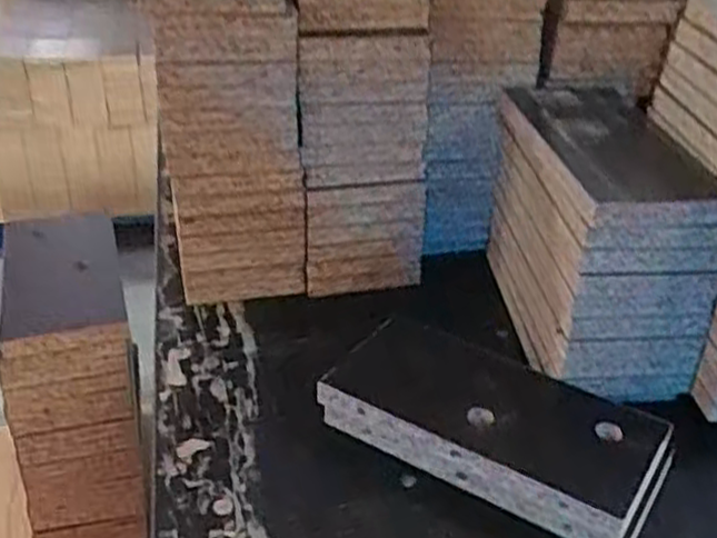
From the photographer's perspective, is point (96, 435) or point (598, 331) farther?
point (96, 435)

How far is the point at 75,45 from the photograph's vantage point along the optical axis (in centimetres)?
182.6

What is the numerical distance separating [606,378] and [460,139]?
240 millimetres

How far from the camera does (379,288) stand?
2.214ft

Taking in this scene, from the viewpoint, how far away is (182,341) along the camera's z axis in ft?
1.943

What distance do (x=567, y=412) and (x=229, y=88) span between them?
1.063 ft

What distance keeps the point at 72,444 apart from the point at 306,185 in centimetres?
28.3

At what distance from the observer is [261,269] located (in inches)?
25.37

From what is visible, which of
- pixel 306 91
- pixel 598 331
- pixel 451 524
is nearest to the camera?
pixel 451 524

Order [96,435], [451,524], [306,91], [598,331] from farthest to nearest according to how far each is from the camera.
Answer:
[96,435], [306,91], [598,331], [451,524]

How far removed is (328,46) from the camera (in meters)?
0.593

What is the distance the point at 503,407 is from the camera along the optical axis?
1.642 ft

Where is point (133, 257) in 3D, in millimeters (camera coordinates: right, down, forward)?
(-667, -35, 2476)

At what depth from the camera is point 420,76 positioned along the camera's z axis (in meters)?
0.616

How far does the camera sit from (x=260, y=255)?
0.635 meters

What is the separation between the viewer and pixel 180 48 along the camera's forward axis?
55.8 cm

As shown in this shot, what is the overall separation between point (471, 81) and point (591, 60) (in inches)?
4.36

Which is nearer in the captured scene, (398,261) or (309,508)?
(309,508)

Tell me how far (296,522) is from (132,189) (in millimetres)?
2030

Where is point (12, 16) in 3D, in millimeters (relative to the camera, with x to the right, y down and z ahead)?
(-792, -580, 1922)

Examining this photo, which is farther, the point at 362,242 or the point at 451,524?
the point at 362,242

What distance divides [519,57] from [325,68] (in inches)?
6.38

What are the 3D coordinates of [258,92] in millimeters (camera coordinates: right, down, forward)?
(-72, -127, 598)
